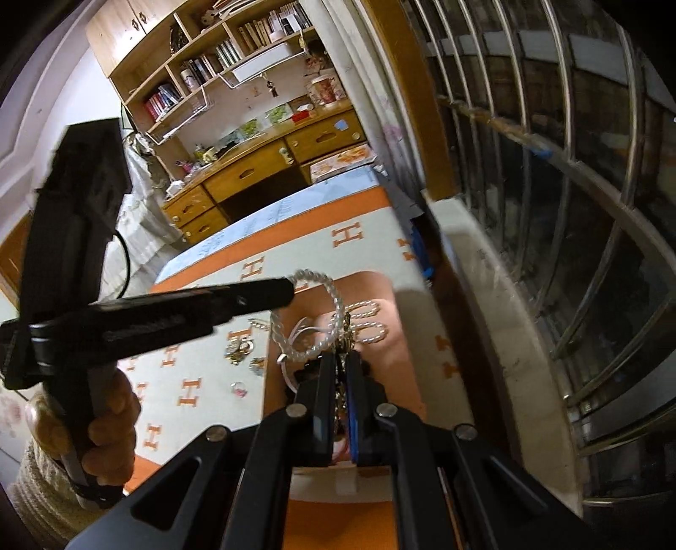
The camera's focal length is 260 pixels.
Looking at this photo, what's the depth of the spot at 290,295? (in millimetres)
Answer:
Depth: 162 mm.
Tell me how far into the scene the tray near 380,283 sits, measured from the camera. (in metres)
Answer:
0.254 m.
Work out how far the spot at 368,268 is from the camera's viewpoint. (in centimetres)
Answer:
Maybe 31.7 cm.
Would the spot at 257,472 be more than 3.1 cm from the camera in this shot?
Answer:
Yes
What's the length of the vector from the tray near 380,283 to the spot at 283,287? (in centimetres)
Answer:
Close to 12.3 cm.
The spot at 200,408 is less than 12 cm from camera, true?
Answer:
No
